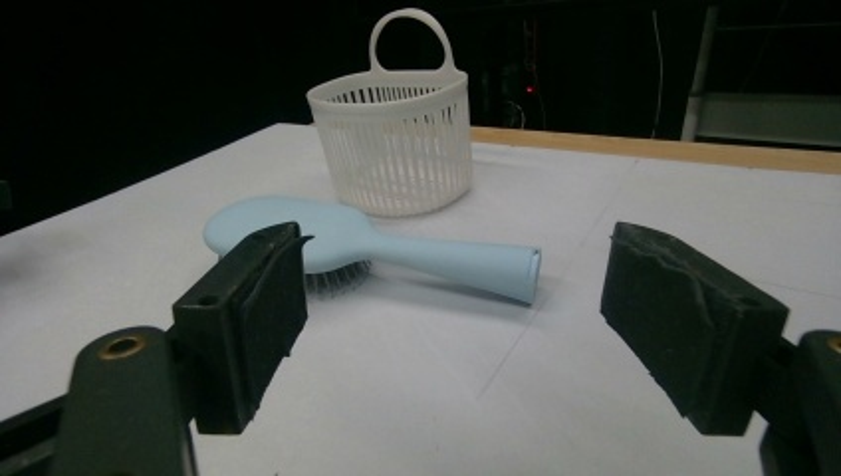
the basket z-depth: 11.4 inches
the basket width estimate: 4.6 inches
